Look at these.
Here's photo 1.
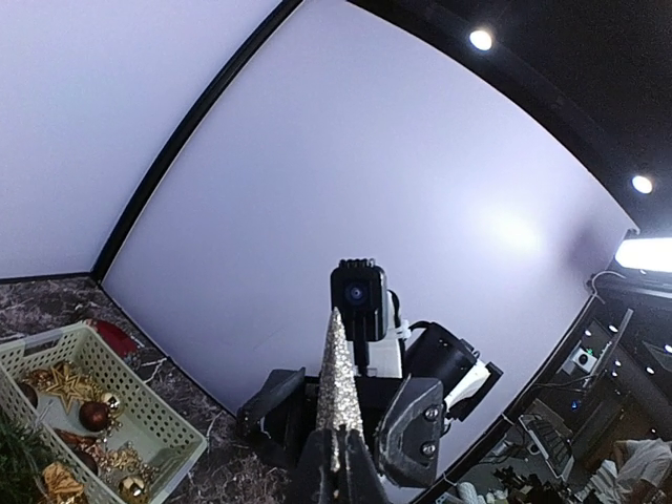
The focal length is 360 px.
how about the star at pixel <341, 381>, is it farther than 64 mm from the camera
yes
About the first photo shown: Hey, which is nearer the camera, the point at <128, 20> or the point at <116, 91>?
The point at <128, 20>, it seems.
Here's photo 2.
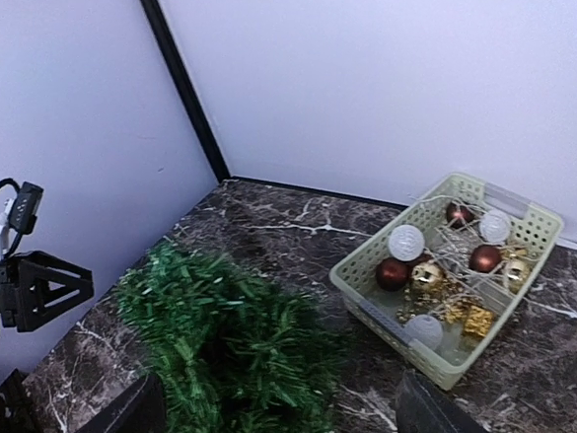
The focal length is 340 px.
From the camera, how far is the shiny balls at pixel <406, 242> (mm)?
432 mm, roughly.
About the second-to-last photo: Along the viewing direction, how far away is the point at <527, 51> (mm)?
Close to 1858 mm.
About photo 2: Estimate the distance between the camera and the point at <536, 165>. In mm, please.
It's about 421 mm away.
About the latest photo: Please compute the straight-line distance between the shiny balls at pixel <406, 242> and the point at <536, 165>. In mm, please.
Somewhere around 251 mm.
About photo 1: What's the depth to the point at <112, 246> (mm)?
It's roughly 821 mm from the lens.
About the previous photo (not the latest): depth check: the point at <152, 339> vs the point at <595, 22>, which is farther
Farther: the point at <595, 22>
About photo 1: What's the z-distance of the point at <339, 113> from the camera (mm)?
Somewhere near 758 mm.
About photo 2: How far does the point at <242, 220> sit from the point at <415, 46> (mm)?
Best guess: 472 mm.
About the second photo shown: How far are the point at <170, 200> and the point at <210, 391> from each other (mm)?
I'd say 699 mm.
